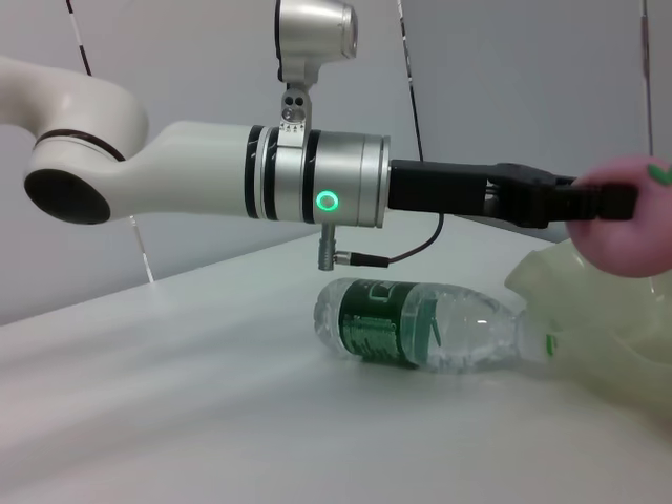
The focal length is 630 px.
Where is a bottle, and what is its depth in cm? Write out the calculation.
Position in the image: (437, 328)
Endpoints: (430, 370), (436, 284)
Size in pixels = √((436 - 430)² + (370 - 284)²) = 86 px
True size ≈ 6.1 cm
Distance from the camera = focal length × true size / size in pixels = 630 × 6.1 / 86 = 44.7 cm
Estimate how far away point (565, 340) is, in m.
0.383
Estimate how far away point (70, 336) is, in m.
0.667
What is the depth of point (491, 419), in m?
0.396
